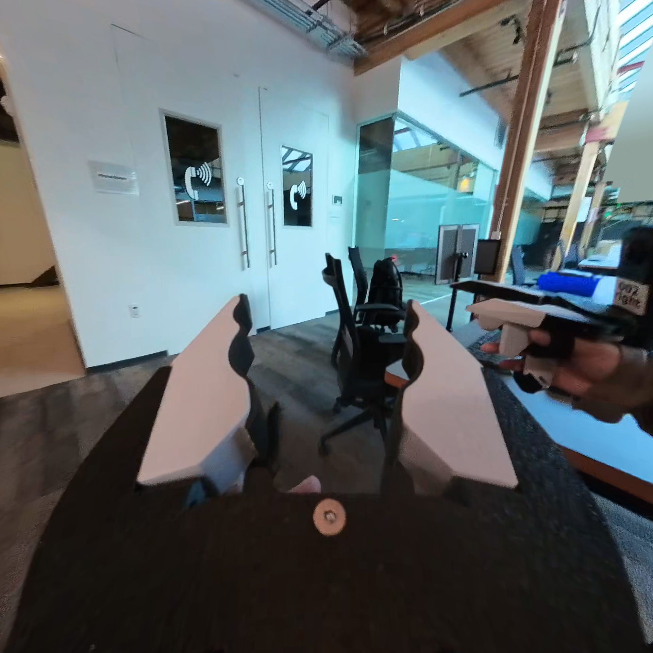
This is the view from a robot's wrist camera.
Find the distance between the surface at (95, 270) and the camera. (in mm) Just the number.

2061

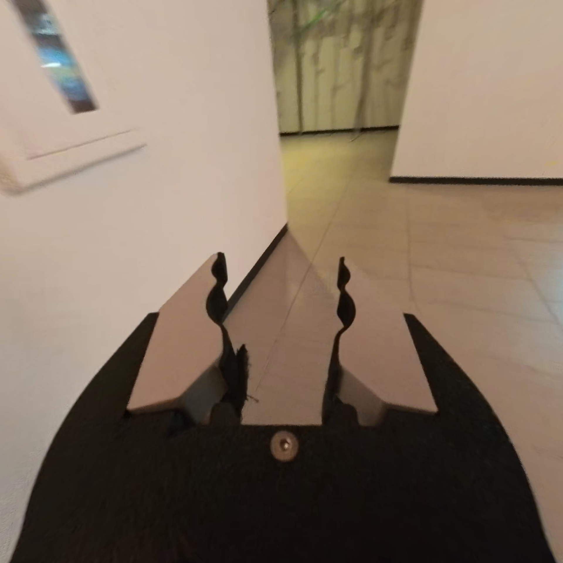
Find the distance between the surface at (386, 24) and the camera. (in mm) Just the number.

3838

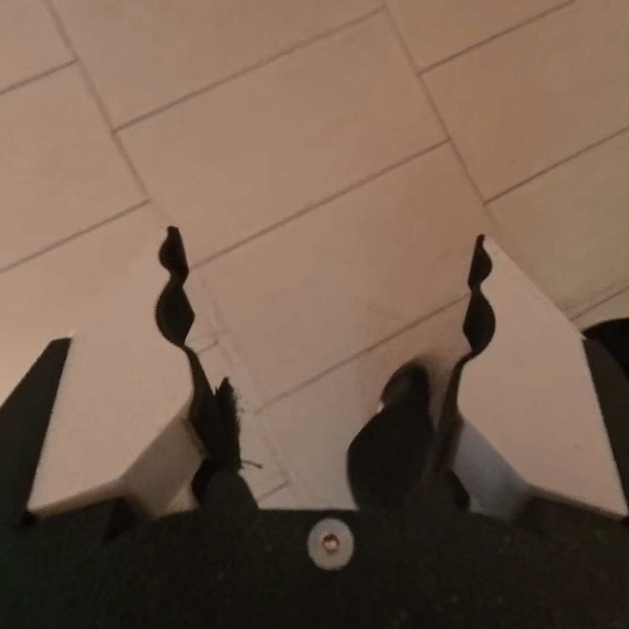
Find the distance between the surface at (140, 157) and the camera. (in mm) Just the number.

758

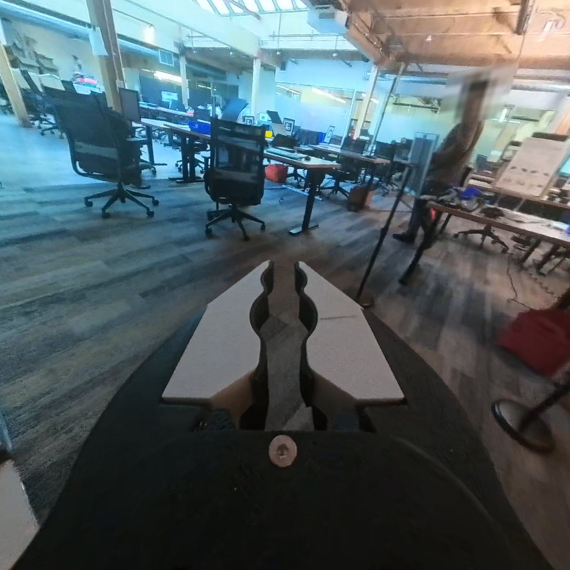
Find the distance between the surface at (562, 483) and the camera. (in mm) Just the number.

1007

